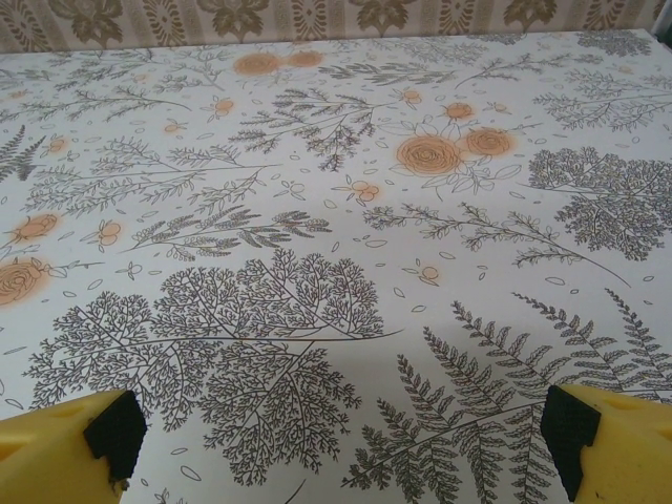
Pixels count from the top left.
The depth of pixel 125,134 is 11.3 inches.
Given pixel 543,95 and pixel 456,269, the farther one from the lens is pixel 543,95.
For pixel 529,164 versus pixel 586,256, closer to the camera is pixel 586,256.
